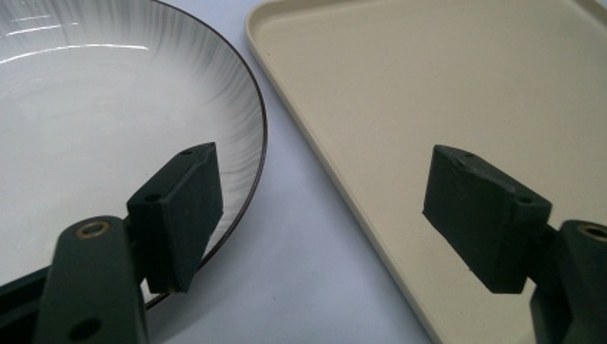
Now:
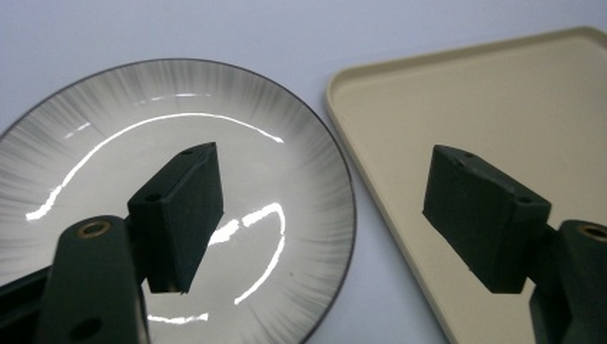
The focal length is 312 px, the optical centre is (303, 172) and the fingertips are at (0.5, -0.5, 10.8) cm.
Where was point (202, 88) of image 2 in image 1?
[94, 20]
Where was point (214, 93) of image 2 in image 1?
[109, 27]
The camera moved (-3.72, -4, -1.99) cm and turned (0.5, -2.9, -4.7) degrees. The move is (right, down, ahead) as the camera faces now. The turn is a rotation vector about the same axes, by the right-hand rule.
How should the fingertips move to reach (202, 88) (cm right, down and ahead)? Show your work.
Match in image 1: (94, 20)
Lens distortion: small
Corrected for the turn = (94, 20) rotated by (-0.5, 2.9, 4.7) degrees = (129, 13)
Disparity in y = 13 - 88 = -75 px
Pixels from centre = 13 - 172 = -159 px
Depth = (focal length * move down - pixels from centre * move ahead) / disparity = (312 * (-4) - (-159) * (-1.99)) / (-75) = (-1248 - 316.41) / (-75) = -1564.41 / (-75) = 20.9 cm
Right of the camera = (x - centre x) * depth / focal length = (202 - 303) * 20.9 / 312 = -6.8 cm
Down from the camera = (y - centre y) * depth / focal length = (88 - 172) * 20.9 / 312 = -5.6 cm
From the fingertips = (right, down, depth) - fingertips = (-6.8, -5.6, 20.9) - (0.5, -0.5, 10.8) = (-7.3, -5.1, 10.1) cm
Is that point where the fingertips would close? no
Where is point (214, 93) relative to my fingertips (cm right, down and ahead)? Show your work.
Match in image 1: (109, 27)
Lens distortion: small
Corrected for the turn = (109, 27) rotated by (-0.5, 2.9, 4.7) degrees = (143, 20)
Disparity in y = 20 - 93 = -73 px
Pixels from centre = 20 - 172 = -152 px
Depth = (focal length * move down - pixels from centre * move ahead) / disparity = (312 * (-4) - (-152) * (-1.99)) / (-73) = (-1248 - 302.48) / (-73) = -1550.48 / (-73) = 21.2 cm
Right of the camera = (x - centre x) * depth / focal length = (214 - 303) * 21.2 / 312 = -6.0 cm
Down from the camera = (y - centre y) * depth / focal length = (93 - 172) * 21.2 / 312 = -5.4 cm
From the fingertips = (right, down, depth) - fingertips = (-6.0, -5.4, 21.2) - (0.5, -0.5, 10.8) = (-6.5, -4.9, 10.4) cm
Is that point where the fingertips would close? no
